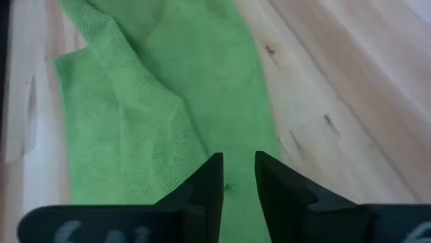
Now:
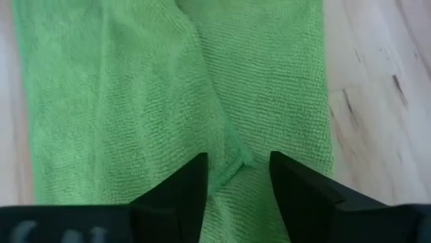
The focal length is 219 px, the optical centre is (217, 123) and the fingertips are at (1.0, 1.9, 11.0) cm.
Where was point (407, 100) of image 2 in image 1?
[338, 131]
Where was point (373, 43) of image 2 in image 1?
[305, 94]
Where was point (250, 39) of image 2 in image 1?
[216, 105]
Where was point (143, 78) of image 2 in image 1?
[150, 141]
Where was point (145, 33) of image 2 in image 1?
[148, 110]
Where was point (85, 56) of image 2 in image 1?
[109, 136]
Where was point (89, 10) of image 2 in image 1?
[111, 104]
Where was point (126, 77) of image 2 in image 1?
[138, 143]
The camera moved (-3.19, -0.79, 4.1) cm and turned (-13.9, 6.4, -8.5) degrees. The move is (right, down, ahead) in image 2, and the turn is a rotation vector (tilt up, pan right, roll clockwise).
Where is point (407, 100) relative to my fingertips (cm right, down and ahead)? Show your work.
Same point in image 1: (338, 131)
Lens distortion: small
Corrected for the turn = (338, 131) rotated by (13.9, -6.4, 8.5) degrees = (310, 94)
Disparity in x = 310 - 407 = -97 px
Pixels from centre = 310 - 217 = 93 px
Depth = (focal length * move right - pixels from centre * move ahead) / disparity = (219 * (-3.19) - 93 * 4.1) / (-97) = (-698.61 - 381.3) / (-97) = -1079.91 / (-97) = 11.1 cm
Right of the camera: about 9.8 cm
Down from the camera: about -1.2 cm
From the fingertips = (right, down, depth) - fingertips = (9.8, -1.2, 11.1) - (1.0, 1.9, 11.0) = (8.8, -3.1, 0.1) cm
Between the fingers? no
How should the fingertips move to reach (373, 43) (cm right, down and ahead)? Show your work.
Same point in image 1: (305, 94)
Lens distortion: small
Corrected for the turn = (305, 94) rotated by (13.9, -6.4, 8.5) degrees = (289, 52)
Disparity in x = 289 - 373 = -84 px
Pixels from centre = 289 - 217 = 72 px
Depth = (focal length * move right - pixels from centre * move ahead) / disparity = (219 * (-3.19) - 72 * 4.1) / (-84) = (-698.61 - 295.2) / (-84) = -993.81 / (-84) = 11.8 cm
Right of the camera = (x - centre x) * depth / focal length = (373 - 217) * 11.8 / 219 = 8.4 cm
Down from the camera = (y - centre y) * depth / focal length = (43 - 123) * 11.8 / 219 = -4.3 cm
From the fingertips = (right, down, depth) - fingertips = (8.4, -4.3, 11.8) - (1.0, 1.9, 11.0) = (7.4, -6.2, 0.8) cm
Between the fingers? no
